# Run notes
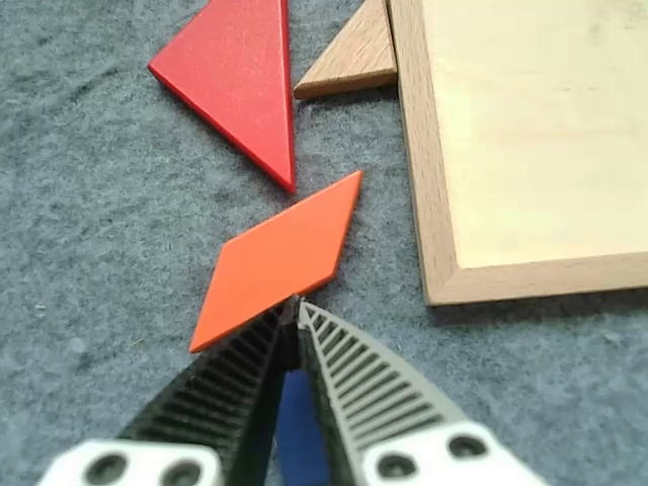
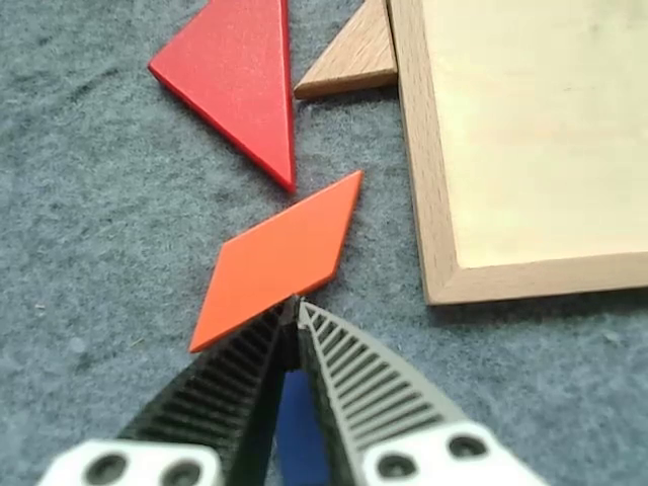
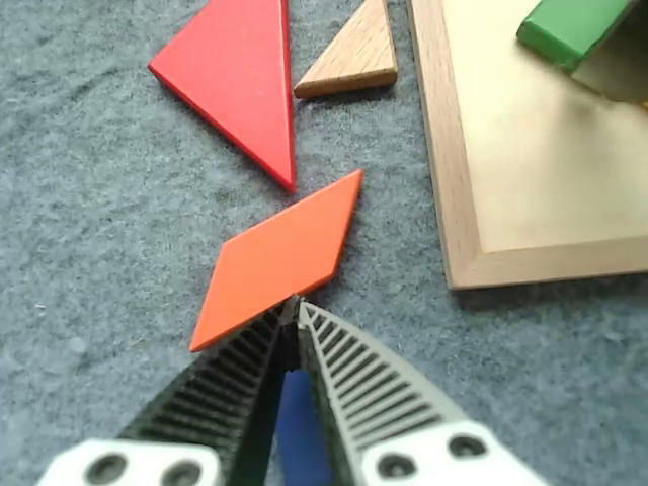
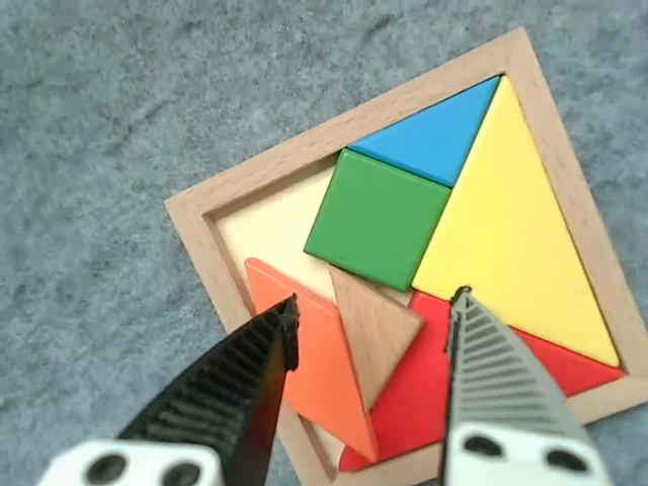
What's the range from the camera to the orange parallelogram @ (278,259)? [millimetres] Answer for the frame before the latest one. ~138 millimeters
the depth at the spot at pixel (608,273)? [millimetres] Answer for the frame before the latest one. ~129 millimeters
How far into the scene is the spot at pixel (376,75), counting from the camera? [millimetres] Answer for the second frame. ~148 millimeters
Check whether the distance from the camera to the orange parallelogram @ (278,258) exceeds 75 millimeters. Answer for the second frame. Yes
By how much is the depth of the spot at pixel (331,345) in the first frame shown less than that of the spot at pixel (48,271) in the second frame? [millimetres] 48 millimeters
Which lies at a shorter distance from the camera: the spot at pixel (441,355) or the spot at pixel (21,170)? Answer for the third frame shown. The spot at pixel (441,355)
